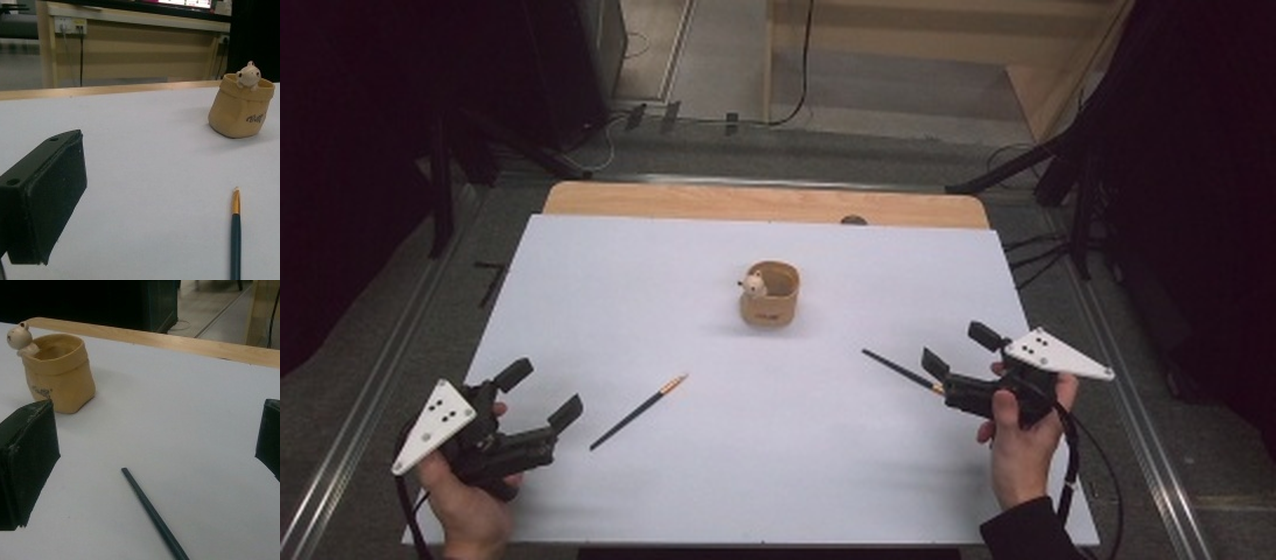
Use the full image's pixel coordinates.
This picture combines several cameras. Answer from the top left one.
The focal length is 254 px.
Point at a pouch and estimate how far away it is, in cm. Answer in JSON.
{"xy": [240, 106], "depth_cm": 34.3}
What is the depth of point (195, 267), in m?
0.179
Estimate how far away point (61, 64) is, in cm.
151.3
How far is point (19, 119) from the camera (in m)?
0.329
